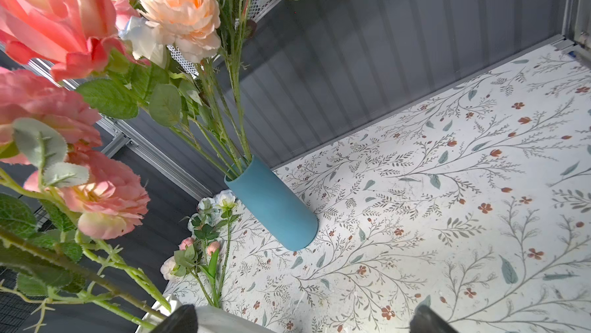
> Relative to the blue vase at (264, 194), does the gripper go toward or away from it when sliding slightly left in the camera's view?
toward
> Seen from the camera, does reaching the pink bloom at (69, 114) from its right put the hand between the blue vase at (264, 194) and the pink bloom at (69, 114)?
yes
> As the wrist camera sees it, which direction, right or left, takes the gripper away from contact with the pink bloom at (69, 114)?
right
> Would the pink bloom at (69, 114) need a longer hook than the blue vase at (264, 194) to pull it in to the camera?
no
